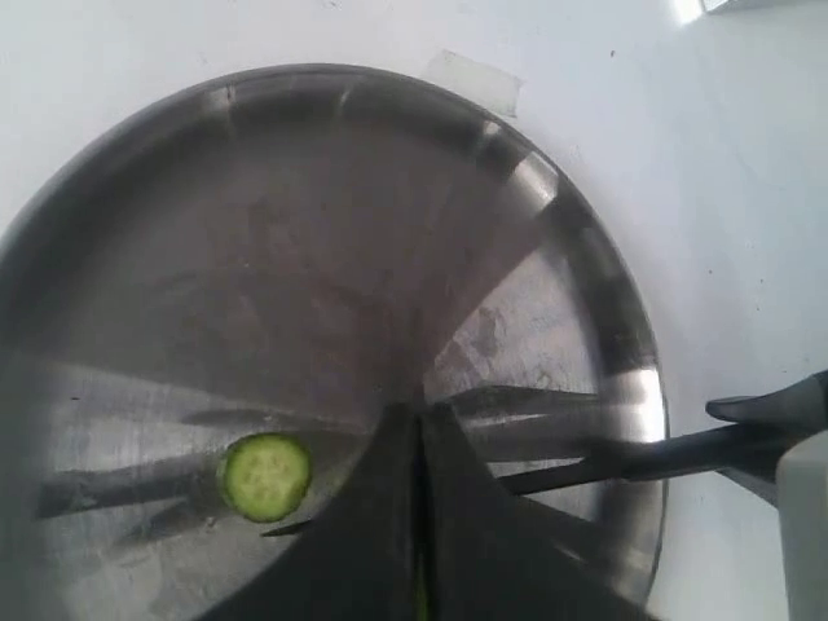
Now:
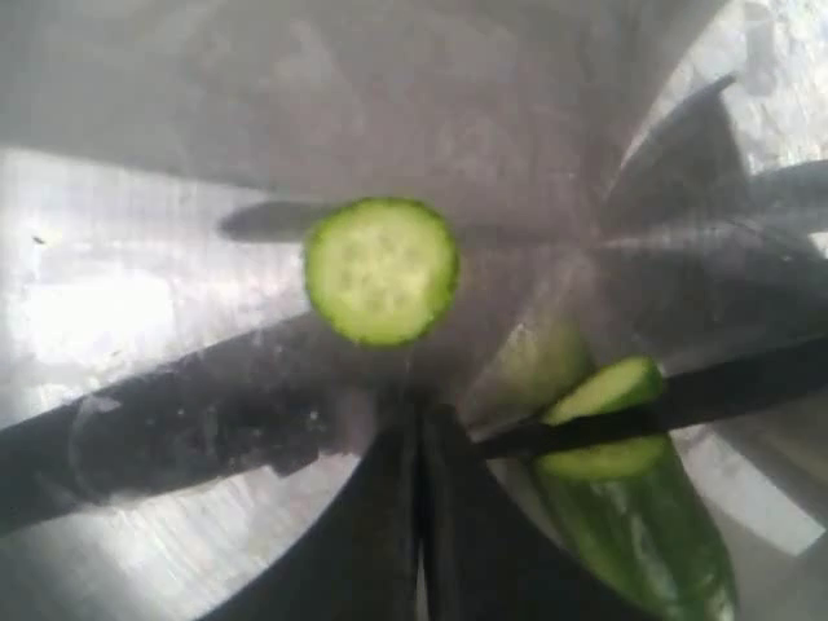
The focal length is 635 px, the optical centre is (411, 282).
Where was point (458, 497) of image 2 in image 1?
on the gripper
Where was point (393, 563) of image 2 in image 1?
on the gripper
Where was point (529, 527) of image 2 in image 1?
on the gripper
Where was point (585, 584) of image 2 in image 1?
on the gripper
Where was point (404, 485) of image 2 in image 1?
on the gripper
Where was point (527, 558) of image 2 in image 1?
on the gripper
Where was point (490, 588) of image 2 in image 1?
on the gripper
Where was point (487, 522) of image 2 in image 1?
on the gripper
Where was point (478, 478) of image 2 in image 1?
on the gripper
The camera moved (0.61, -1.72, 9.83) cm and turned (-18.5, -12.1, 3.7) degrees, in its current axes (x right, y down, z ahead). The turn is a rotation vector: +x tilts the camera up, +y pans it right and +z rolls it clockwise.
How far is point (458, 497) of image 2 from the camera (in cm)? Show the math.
Match in image 1: it moves with the camera, so can't triangulate
Estimated depth: about 8.3 cm
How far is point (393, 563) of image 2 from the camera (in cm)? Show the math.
Match in image 1: it moves with the camera, so can't triangulate
Estimated depth: about 6.9 cm
